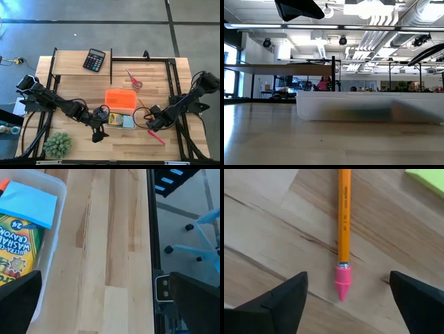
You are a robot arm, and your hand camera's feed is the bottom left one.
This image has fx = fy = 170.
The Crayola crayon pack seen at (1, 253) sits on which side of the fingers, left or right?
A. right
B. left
B
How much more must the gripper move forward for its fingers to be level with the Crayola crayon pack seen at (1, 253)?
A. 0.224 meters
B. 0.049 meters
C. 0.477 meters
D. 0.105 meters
D
